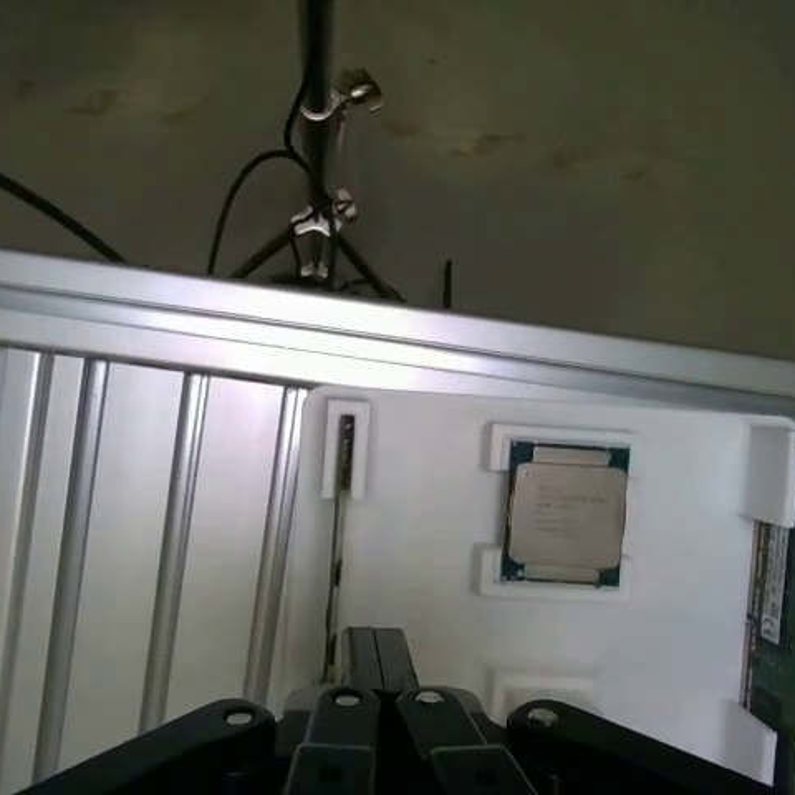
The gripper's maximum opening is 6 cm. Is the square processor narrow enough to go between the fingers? yes
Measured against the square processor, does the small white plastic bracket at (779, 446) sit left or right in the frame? right
